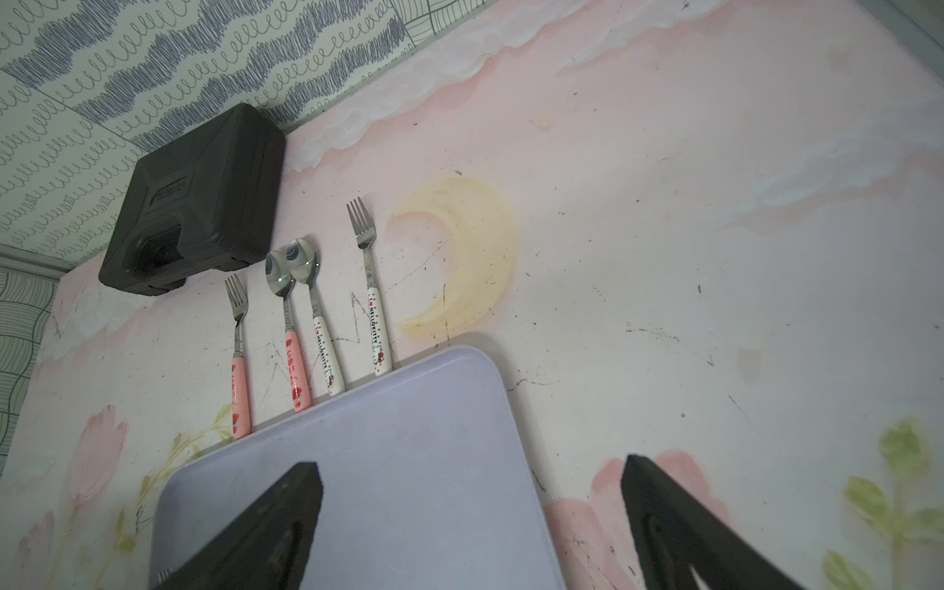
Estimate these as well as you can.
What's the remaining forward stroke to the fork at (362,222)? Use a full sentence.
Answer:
The along-axis distance from the fingertips to the fork at (362,222) works out to 11.5 inches.
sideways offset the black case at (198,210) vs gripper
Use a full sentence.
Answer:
To line the gripper up with the black case at (198,210), it needs to move 12.1 inches left.
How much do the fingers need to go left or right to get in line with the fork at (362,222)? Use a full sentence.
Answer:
The lateral move that lines the hand up with the fork at (362,222) is 4.7 inches left.
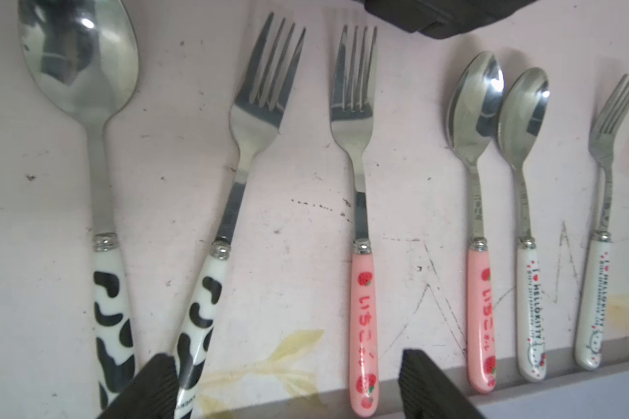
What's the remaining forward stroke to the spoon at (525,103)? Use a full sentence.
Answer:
The along-axis distance from the fingertips to the spoon at (525,103) works out to 4.6 inches.
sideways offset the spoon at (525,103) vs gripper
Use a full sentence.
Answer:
To line the gripper up with the spoon at (525,103), it needs to move 5.1 inches right.
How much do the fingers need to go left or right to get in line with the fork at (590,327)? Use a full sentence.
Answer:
The lateral move that lines the hand up with the fork at (590,327) is 7.8 inches right.
